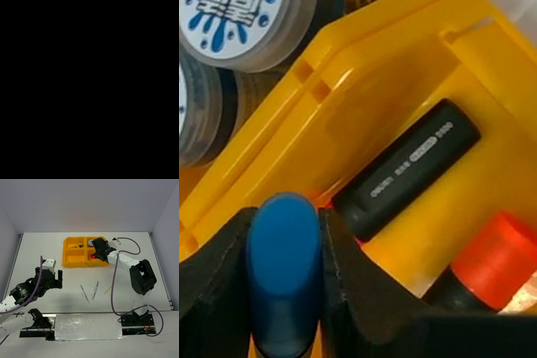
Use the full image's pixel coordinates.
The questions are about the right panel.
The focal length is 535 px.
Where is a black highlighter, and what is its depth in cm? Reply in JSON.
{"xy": [404, 171], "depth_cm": 23.2}
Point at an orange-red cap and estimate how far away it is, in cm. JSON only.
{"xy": [499, 255], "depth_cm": 21.0}
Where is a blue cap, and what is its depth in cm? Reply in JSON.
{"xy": [284, 273], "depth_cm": 11.5}
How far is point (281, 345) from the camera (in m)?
0.12
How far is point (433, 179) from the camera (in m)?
0.23
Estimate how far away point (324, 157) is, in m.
0.22
